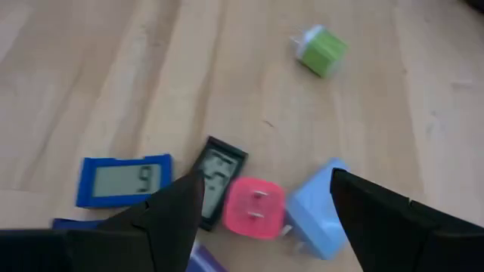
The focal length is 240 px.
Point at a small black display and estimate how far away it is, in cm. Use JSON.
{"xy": [219, 176], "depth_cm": 17.3}
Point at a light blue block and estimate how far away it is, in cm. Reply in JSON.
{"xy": [321, 215], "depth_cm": 15.7}
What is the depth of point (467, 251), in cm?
4.8
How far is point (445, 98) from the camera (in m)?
0.229
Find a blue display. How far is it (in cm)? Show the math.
Position in the image: (125, 181)
Edges: (78, 183), (173, 179)
Size in the image = √((173 - 78)² + (183 - 179)²) = 95 px
Real size ≈ 6.2 cm
Distance = focal length · real size / size in the image = 240 · 6.2 / 95 = 15.7 cm
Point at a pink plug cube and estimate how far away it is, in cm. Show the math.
Position in the image: (255, 208)
Edges: (225, 200), (284, 215)
Size in the image = √((284 - 225)² + (215 - 200)²) = 61 px
Real size ≈ 3.6 cm
Distance = focal length · real size / size in the image = 240 · 3.6 / 61 = 14.2 cm
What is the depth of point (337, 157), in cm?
19.8
